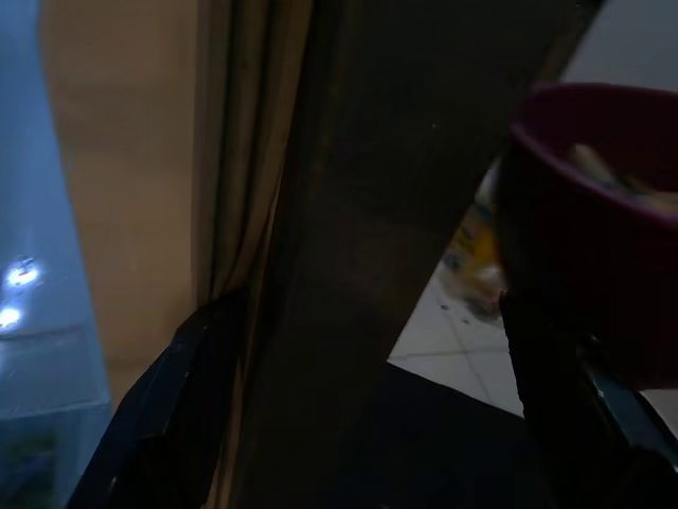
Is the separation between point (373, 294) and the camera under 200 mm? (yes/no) Yes.
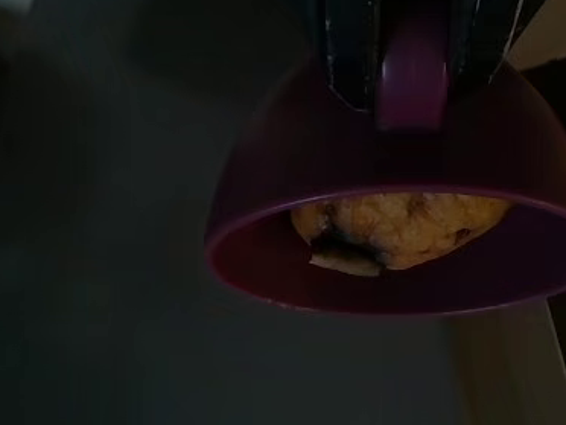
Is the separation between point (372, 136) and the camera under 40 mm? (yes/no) No.
